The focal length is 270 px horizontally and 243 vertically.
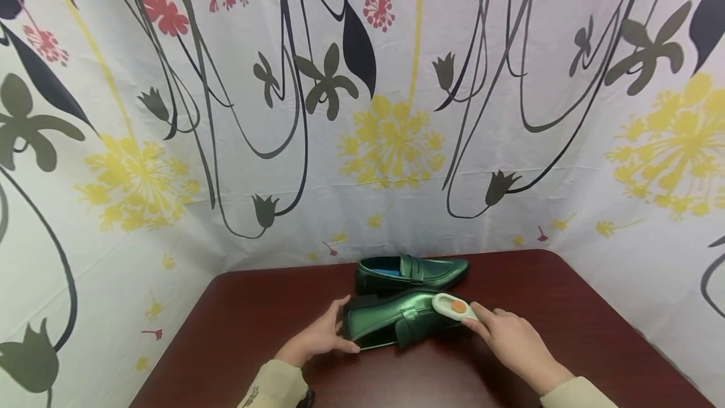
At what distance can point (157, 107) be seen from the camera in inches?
21.90

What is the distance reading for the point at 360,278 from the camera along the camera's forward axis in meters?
0.661

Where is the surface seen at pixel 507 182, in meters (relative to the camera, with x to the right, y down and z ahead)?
(0.370, -0.057, 0.664)

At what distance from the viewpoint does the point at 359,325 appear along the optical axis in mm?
548

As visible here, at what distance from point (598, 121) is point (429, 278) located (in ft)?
1.700

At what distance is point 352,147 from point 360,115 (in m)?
0.077

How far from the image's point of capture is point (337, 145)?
23.75 inches

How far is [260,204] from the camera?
67.3 cm

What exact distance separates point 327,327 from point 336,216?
293 millimetres

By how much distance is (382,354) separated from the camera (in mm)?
550

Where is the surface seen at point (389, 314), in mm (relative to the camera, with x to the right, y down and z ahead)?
(67, 248, 544)

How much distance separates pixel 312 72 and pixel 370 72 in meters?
0.115

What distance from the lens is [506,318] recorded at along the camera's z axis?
451 mm

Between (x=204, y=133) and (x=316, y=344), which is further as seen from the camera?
(x=204, y=133)

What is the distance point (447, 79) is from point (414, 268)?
18.52 inches

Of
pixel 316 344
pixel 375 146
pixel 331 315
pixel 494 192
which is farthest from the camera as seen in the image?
pixel 494 192

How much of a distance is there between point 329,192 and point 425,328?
0.389 metres

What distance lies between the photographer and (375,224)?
0.725m

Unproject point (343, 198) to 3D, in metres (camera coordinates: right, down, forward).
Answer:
(-0.033, -0.012, 0.678)

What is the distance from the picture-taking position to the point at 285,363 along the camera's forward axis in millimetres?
444

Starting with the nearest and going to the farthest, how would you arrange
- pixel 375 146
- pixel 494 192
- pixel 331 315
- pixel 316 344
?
pixel 316 344
pixel 331 315
pixel 375 146
pixel 494 192

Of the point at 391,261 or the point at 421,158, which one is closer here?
the point at 421,158

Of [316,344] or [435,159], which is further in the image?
[435,159]
